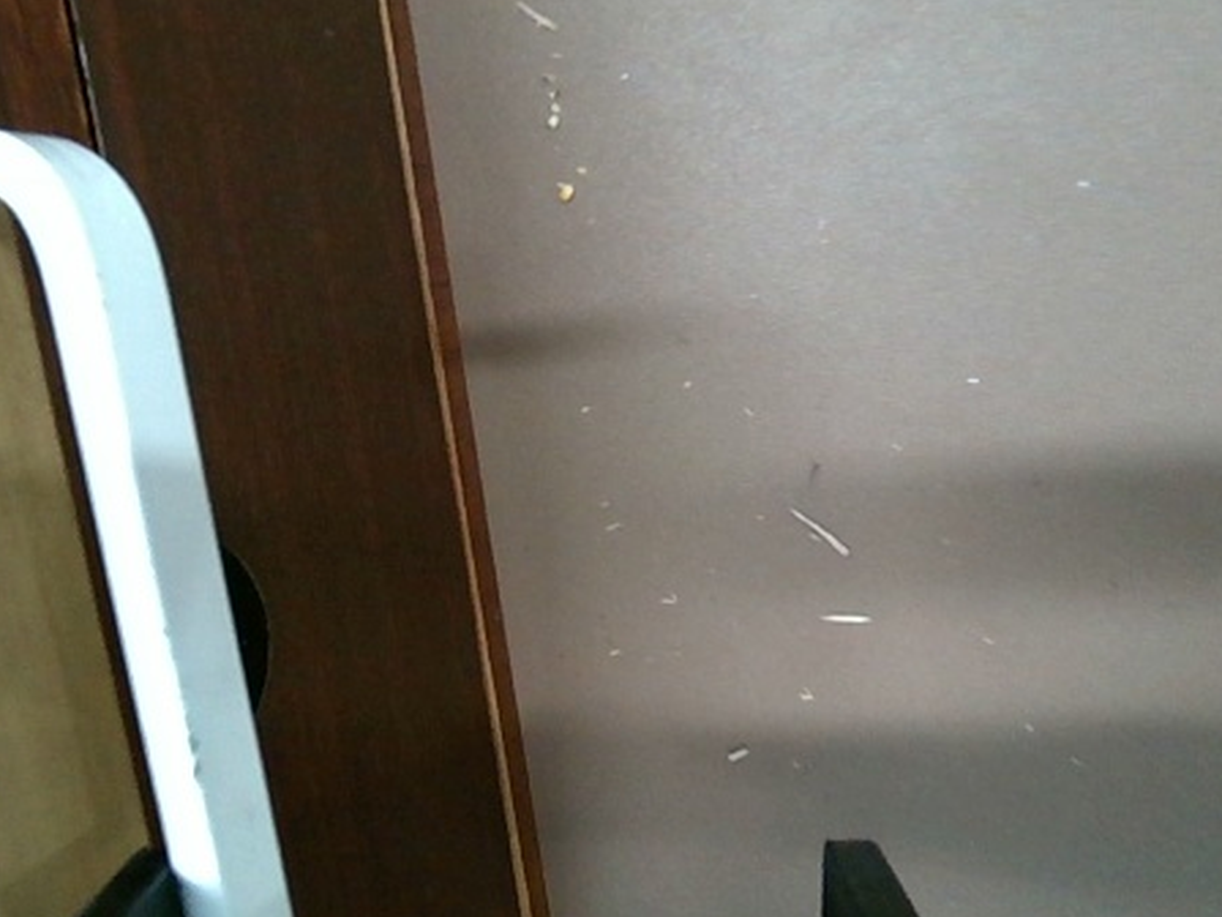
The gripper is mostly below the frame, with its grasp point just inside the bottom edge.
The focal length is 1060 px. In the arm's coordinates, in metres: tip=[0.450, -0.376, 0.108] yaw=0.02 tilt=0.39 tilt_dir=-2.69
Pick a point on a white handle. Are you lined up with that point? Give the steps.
White handle: at (88, 230)
Spot straight below the gripper: (706, 613)
Gap right in the image ≈ -0.036 m
Gap up in the image ≈ 0.100 m
Image right, in the arm's axes = (cos(yaw), sin(yaw)) = (cos(0.02), sin(0.02)) = (1.000, 0.020)
Image up, in the arm's axes = (-sin(yaw), cos(yaw)) = (-0.020, 1.000)
Move = gap right * image right + gap up * image up = -0.036 * (1.000, 0.020) + 0.100 * (-0.020, 1.000) = (-0.038, 0.099) m
New position = tip + move = (0.450, -0.376) + (-0.038, 0.099) = (0.412, -0.277) m
Distance to move = sqrt((-0.038)^2 + 0.099^2) = 0.106 m
Lined up (within 0.02 m)? 0.106 >= 0.02, so no
